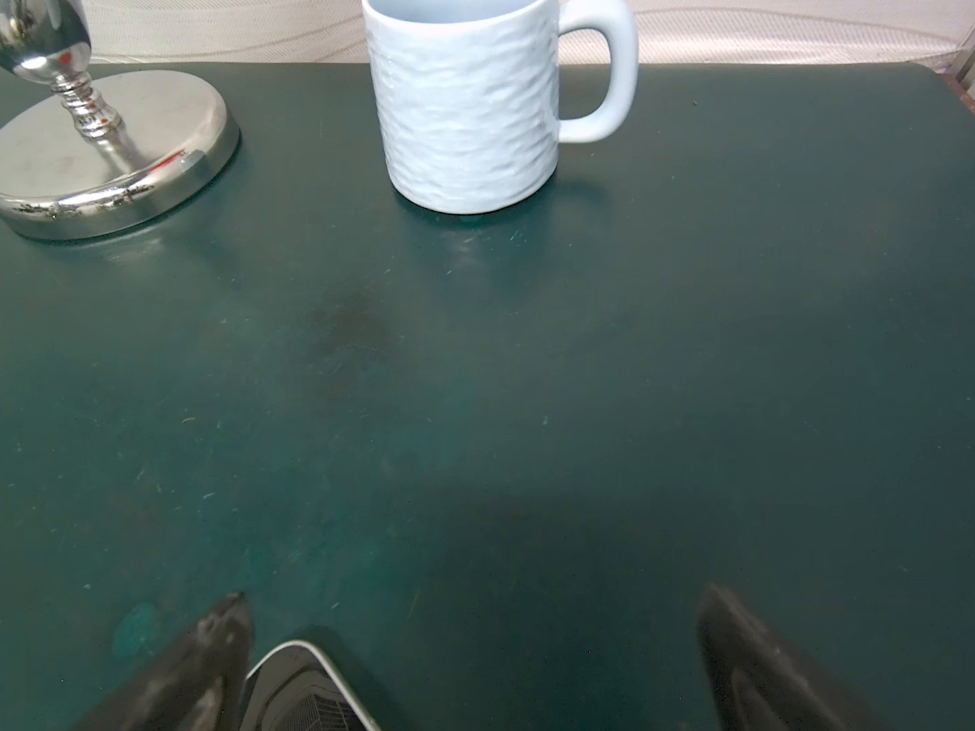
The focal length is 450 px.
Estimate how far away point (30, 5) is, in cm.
23.5
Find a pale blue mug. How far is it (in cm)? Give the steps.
Position in the image: (469, 98)
Edges: (374, 90), (635, 90)
Size in the image = 635 - 374 = 261 px
True size ≈ 14.0 cm
Depth = focal length * true size / size in the image = 450 * 14.0 / 261 = 24.1 cm
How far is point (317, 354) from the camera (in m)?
0.212
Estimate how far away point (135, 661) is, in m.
0.145
